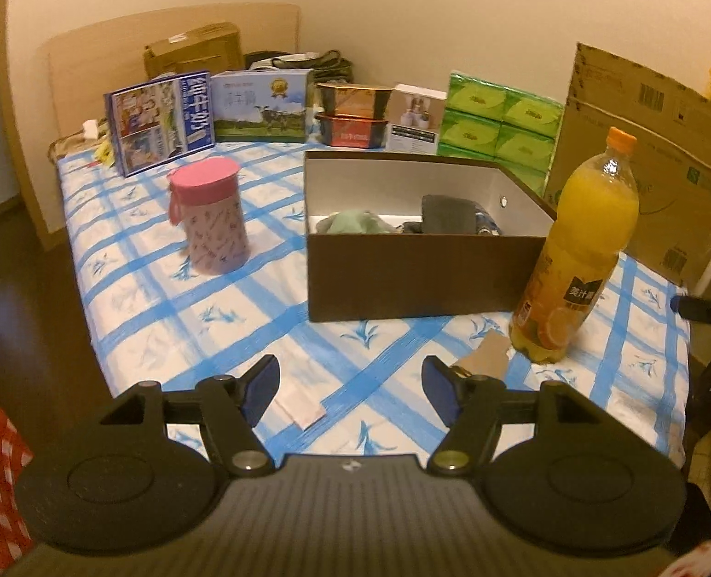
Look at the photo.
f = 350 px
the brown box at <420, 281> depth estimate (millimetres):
367
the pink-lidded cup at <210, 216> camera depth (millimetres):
390
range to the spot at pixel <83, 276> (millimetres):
425
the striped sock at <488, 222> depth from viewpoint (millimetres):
473
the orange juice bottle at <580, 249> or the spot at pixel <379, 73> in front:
orange juice bottle at <580, 249>
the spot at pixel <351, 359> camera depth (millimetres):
357
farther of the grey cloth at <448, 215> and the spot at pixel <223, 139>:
spot at pixel <223, 139>
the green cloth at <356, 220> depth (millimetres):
420
